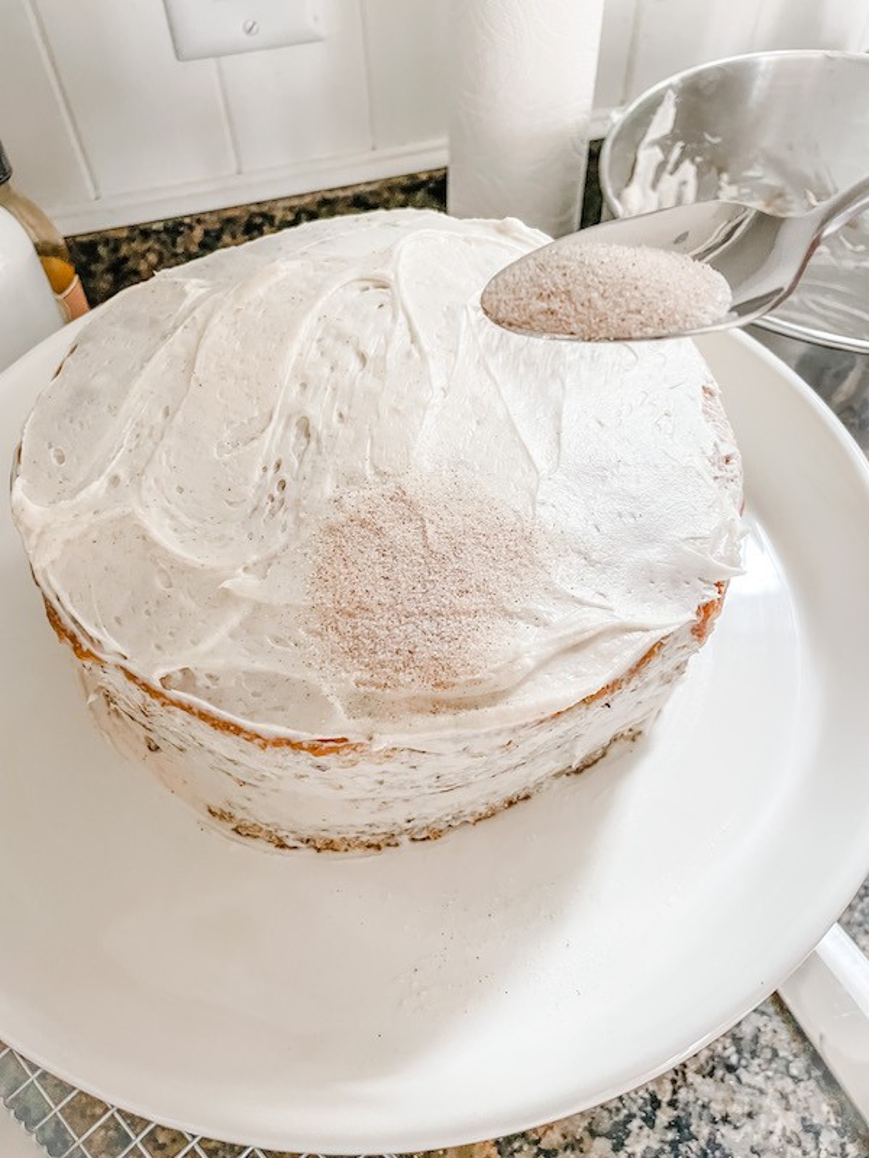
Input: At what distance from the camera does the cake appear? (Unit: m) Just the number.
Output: 0.407
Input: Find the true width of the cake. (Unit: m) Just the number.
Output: 0.200
